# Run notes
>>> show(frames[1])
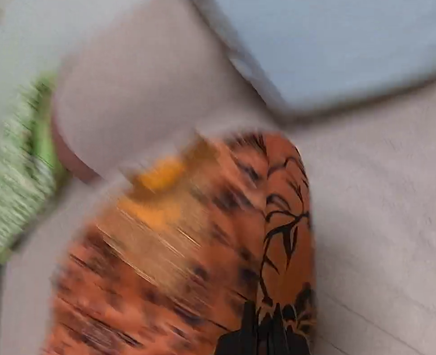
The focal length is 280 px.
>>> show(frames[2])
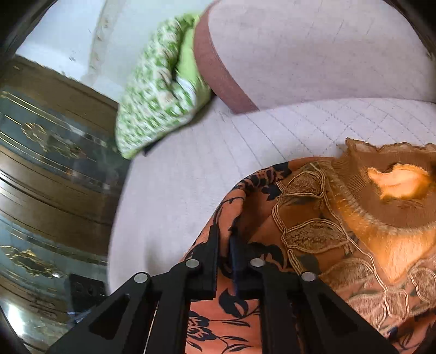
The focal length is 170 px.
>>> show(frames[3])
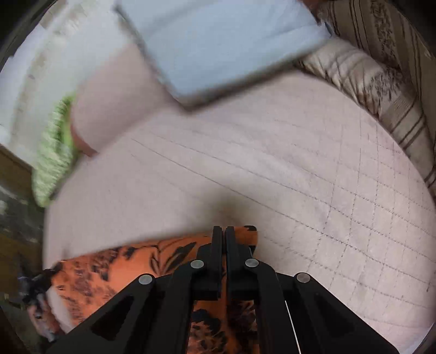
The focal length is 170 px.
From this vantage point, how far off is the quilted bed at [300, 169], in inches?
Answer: approx. 7.9 inches
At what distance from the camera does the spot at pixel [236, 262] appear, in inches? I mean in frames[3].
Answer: approx. 3.2 inches
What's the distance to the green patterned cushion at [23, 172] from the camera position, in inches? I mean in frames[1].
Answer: approx. 21.4 inches
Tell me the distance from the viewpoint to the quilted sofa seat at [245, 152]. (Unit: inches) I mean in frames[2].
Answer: approx. 10.4 inches
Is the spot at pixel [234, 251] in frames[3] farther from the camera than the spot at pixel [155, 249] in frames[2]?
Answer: nope
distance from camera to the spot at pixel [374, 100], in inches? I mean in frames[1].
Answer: approx. 11.8 inches
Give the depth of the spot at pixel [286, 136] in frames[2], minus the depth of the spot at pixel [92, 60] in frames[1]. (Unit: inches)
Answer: -10.3 inches
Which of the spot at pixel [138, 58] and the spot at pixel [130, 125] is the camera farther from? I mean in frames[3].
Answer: the spot at pixel [130, 125]
